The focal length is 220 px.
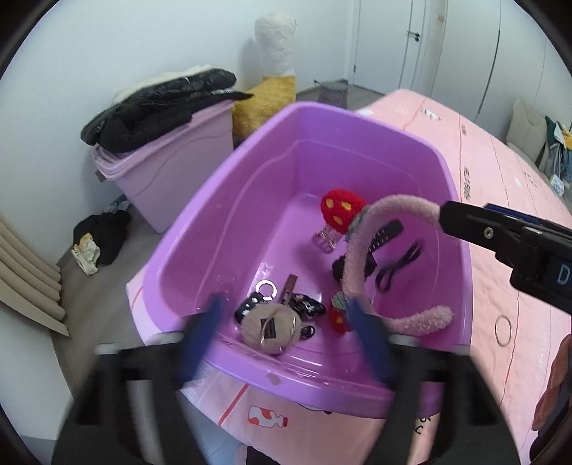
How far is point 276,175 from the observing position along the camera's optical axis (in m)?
0.307

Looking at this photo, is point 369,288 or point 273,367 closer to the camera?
point 273,367

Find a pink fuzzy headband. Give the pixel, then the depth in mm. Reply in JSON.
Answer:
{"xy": [361, 243], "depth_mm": 254}

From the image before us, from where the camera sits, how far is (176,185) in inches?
35.35

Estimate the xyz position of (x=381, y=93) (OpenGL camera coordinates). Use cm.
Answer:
(123.8, 191.4, -219.9)

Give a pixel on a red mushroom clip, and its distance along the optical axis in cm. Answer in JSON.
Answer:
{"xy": [339, 207], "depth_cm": 26.9}

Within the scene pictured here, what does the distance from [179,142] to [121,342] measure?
887 mm

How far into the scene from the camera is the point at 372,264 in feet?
1.008

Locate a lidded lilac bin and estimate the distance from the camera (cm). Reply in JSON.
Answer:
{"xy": [171, 168], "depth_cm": 81.0}

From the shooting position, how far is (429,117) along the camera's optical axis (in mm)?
754

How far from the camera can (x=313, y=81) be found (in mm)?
1991

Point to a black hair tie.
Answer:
(397, 267)

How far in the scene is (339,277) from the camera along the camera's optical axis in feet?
1.058

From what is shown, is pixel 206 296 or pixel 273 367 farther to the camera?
pixel 206 296

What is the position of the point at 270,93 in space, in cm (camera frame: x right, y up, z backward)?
(-10.8, 96.8, -121.8)

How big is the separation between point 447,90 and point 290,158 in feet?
7.095

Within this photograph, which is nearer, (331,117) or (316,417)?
(316,417)

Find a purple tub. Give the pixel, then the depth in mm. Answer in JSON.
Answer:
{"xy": [246, 157], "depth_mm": 215}

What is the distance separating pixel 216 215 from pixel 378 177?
28.5cm

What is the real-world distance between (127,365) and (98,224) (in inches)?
49.32

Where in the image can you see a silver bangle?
[278, 333]

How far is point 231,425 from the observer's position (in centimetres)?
20.8

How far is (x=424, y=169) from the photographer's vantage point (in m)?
0.280
